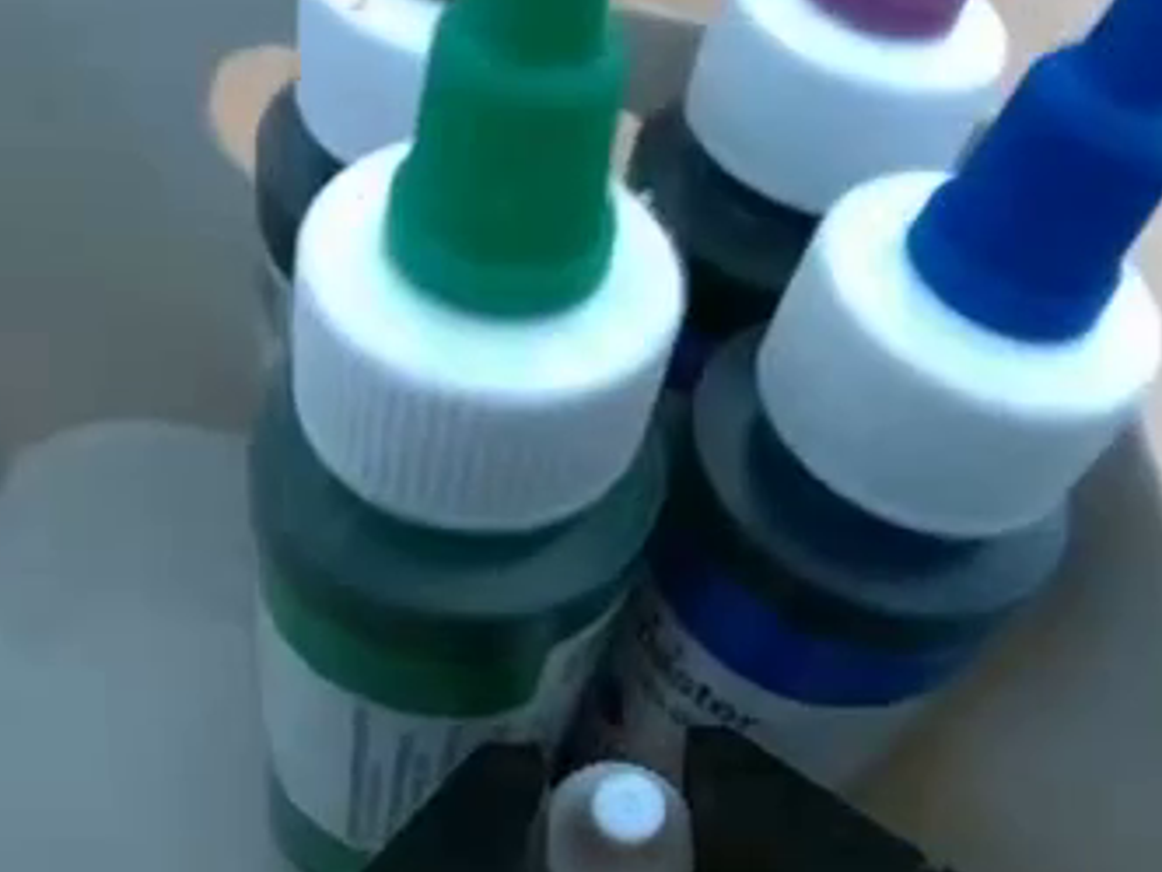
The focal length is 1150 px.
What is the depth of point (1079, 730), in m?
0.106
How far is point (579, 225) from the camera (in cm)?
7.3
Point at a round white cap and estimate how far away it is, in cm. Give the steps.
Location: (943, 418)
Edge pixels: (788, 288), (1107, 441)
Span in pixels = sqrt((1107 - 788)^2 + (441 - 288)^2) = 354 px
Actual span ≈ 2.6 cm
Depth = focal length * actual span / span in pixels = 1150 * 2.6 / 354 = 8.4 cm
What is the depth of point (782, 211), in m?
0.108
